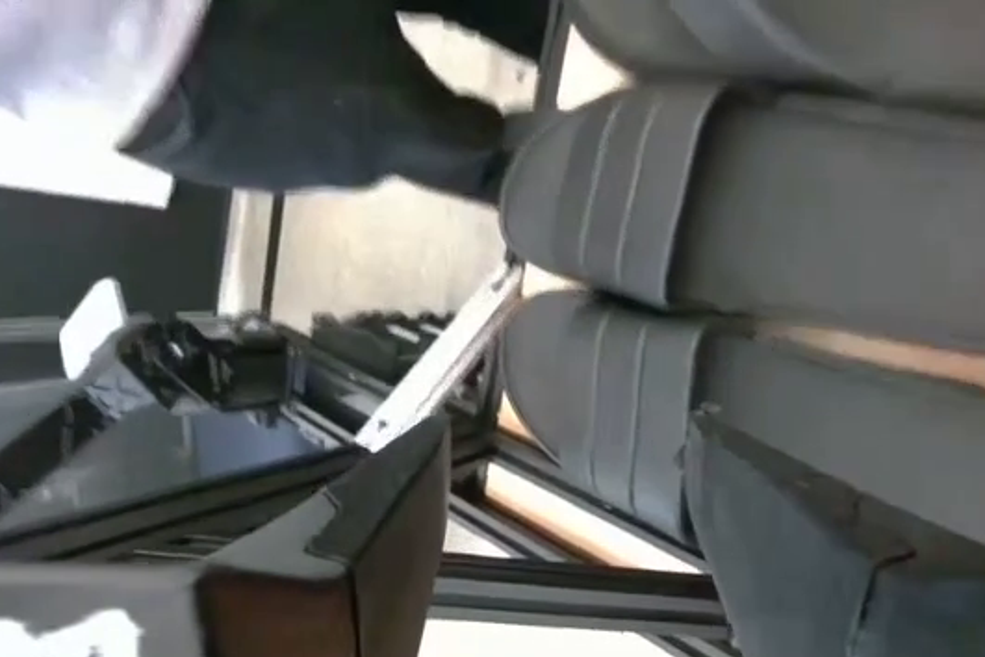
With respect to the fingers, the metal frame rail @ (x=431, y=379) is located on the left.
In the gripper's forward direction, the gap from the tips to the metal frame rail @ (x=431, y=379) measures 235 millimeters.
